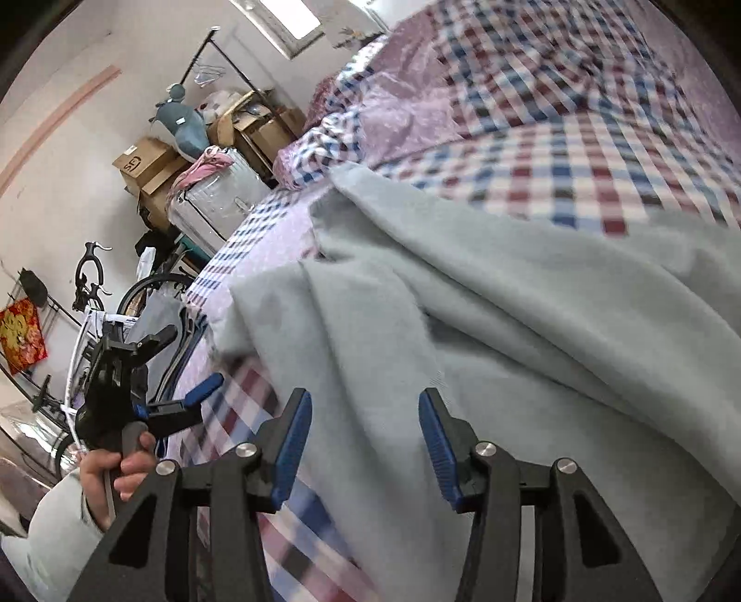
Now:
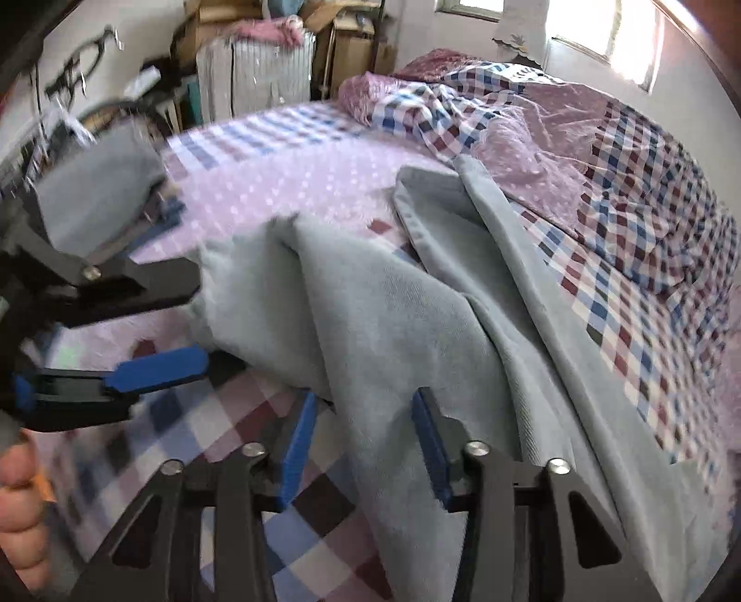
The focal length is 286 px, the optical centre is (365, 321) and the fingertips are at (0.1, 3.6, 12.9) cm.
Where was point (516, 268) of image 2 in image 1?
[385, 225]
